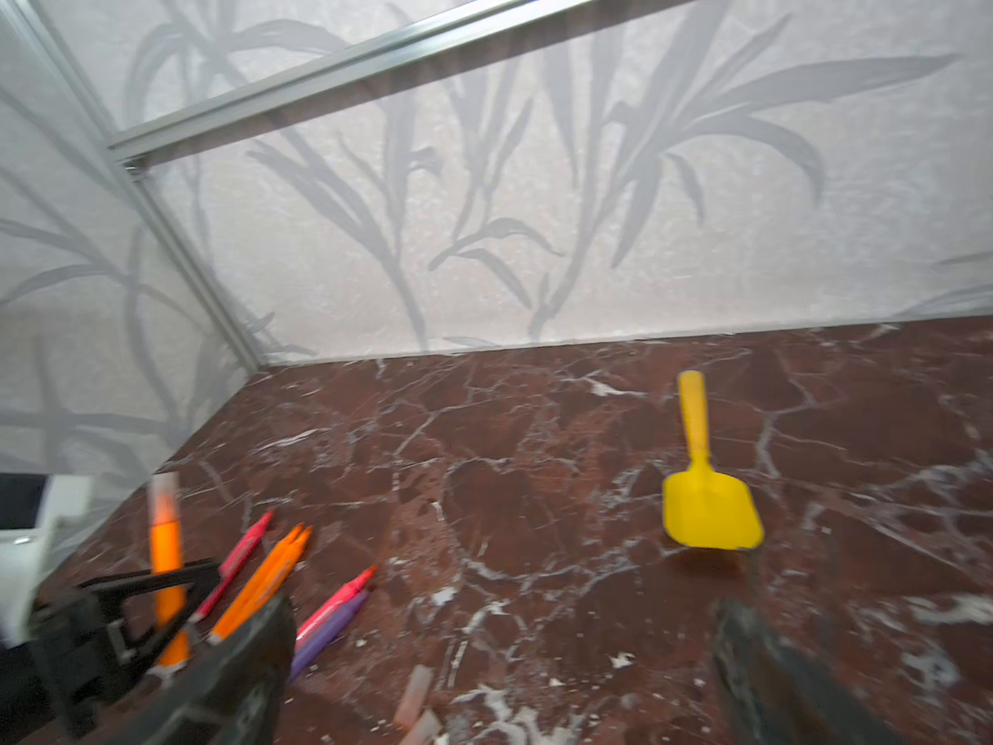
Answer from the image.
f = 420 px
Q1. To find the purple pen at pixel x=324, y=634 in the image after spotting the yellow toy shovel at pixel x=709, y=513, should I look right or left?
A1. left

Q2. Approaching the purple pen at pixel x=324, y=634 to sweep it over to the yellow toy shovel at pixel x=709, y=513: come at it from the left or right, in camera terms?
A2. left

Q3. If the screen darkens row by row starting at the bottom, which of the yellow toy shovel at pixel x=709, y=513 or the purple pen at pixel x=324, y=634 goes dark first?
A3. the purple pen

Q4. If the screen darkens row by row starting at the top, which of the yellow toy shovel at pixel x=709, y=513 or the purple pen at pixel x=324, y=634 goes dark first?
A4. the yellow toy shovel

